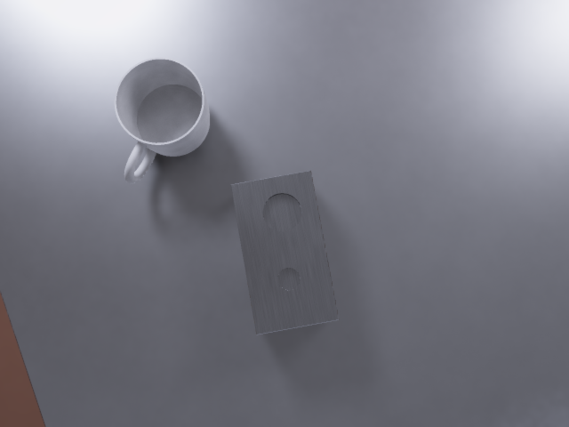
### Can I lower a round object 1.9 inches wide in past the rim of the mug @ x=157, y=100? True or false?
True

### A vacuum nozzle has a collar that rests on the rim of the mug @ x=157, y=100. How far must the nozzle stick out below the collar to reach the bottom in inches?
Around 2.7 inches

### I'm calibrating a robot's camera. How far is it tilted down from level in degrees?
Around 83 deg

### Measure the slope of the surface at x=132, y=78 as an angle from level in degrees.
Around 89 deg

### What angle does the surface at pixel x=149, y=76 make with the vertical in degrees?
Around 3 deg

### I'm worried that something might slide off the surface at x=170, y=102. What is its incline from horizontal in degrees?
Around 0 deg

